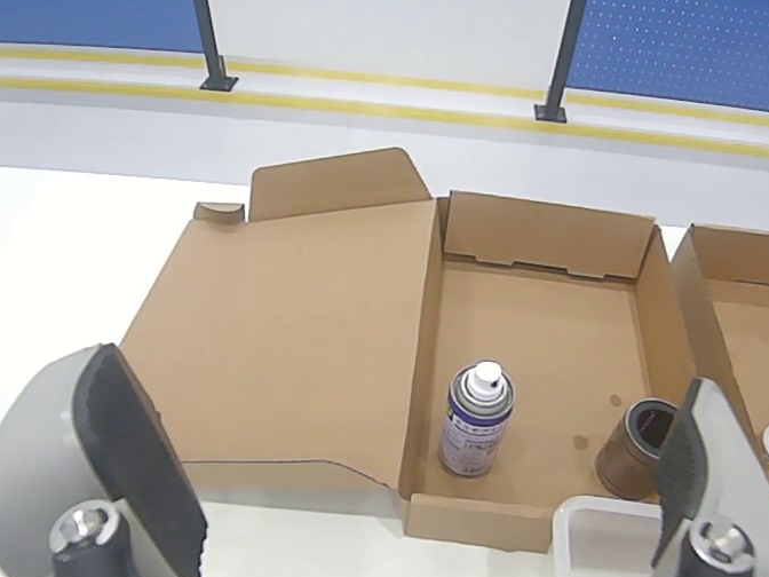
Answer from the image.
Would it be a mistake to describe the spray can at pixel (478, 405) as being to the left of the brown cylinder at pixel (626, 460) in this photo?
No.
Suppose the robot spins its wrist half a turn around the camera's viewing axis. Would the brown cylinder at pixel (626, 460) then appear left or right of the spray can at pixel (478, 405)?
Left.
